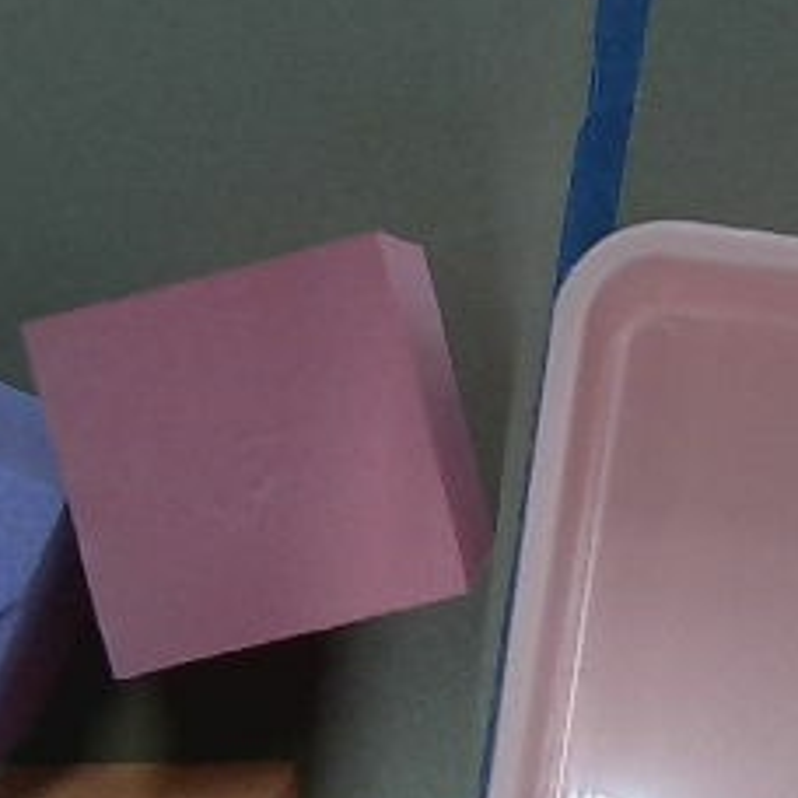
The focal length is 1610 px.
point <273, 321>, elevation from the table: 5.6 cm.
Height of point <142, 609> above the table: 5.7 cm.
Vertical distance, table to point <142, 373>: 5.6 cm.
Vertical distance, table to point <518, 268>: 0.0 cm.
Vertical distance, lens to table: 31.4 cm.
